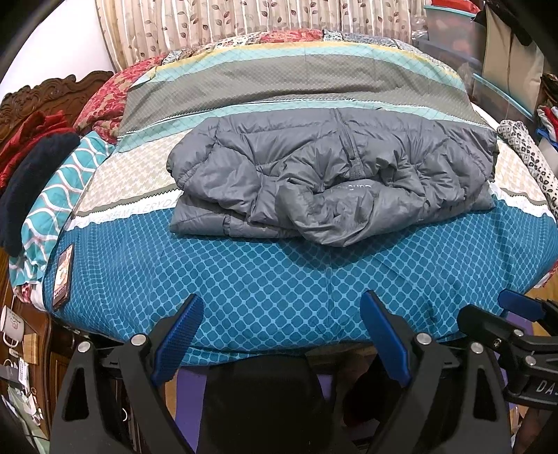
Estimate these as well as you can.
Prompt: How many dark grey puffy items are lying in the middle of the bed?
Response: One

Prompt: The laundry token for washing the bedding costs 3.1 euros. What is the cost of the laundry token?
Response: 3.1 euros

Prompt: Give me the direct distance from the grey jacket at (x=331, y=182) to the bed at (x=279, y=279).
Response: 12.7 cm

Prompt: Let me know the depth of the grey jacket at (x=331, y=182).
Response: 24.0 cm

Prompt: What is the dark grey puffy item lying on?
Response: The bed

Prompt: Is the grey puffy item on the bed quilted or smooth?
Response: Quilted

